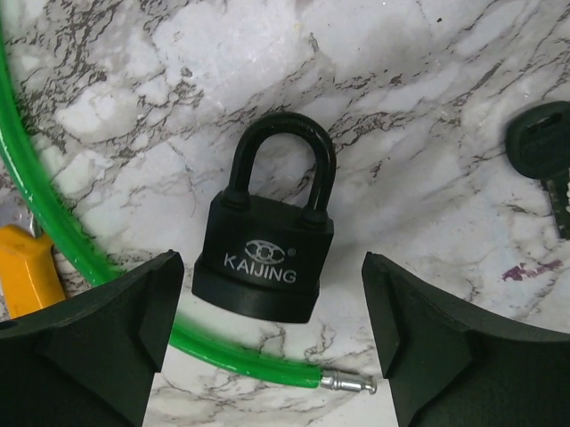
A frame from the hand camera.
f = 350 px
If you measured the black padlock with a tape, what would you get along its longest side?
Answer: 8.7 cm.
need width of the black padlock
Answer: 5.1 cm.
